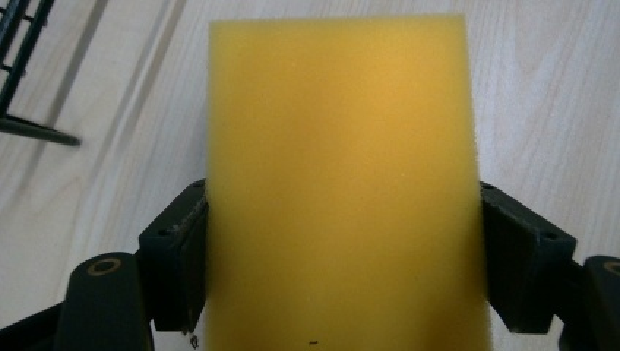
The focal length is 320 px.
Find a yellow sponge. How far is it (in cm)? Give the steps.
Pixel: (339, 182)
Edge pixels: (208, 185), (478, 183)
Size in pixels = √((478 - 208)² + (185 - 183)²) = 270 px
Real size ≈ 6.8 cm
Depth = focal length · real size / size in pixels = 320 · 6.8 / 270 = 8.1 cm
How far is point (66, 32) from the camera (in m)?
0.142
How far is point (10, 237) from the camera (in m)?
0.132
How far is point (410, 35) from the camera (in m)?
0.078
